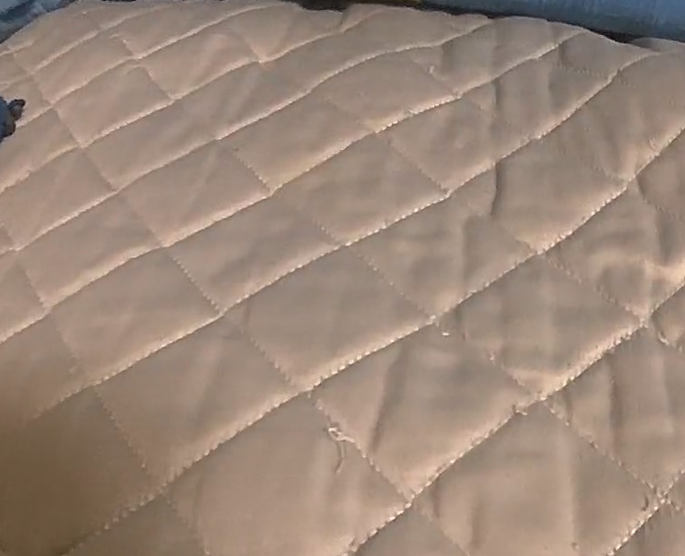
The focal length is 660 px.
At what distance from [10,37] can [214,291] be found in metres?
0.290

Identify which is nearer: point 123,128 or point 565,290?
point 565,290

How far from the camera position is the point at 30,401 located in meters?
0.191

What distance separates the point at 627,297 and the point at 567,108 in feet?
0.364

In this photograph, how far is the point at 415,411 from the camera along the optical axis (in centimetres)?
17.9

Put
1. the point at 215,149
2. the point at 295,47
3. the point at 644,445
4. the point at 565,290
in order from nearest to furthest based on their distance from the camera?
1. the point at 644,445
2. the point at 565,290
3. the point at 215,149
4. the point at 295,47

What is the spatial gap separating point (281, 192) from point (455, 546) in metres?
0.149

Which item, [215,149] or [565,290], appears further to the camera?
[215,149]

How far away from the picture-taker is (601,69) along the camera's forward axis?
0.295 metres

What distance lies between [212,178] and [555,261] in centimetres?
13.3

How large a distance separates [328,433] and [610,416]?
0.078 m

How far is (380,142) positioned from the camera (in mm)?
271

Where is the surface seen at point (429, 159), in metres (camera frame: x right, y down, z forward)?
(0.033, -0.047, 0.262)

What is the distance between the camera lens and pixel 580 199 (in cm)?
24.4

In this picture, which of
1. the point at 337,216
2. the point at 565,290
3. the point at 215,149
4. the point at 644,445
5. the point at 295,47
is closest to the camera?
the point at 644,445

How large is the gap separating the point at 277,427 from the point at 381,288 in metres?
0.058

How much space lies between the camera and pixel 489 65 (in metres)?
0.312

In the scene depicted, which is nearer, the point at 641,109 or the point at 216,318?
the point at 216,318

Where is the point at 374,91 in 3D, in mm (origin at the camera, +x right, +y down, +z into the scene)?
(12, -86, 300)

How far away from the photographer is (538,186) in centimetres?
24.9

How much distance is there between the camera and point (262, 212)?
244mm

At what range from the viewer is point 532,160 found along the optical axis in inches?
10.26

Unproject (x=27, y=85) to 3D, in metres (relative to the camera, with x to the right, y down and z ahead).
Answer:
(-0.173, -0.110, 0.327)
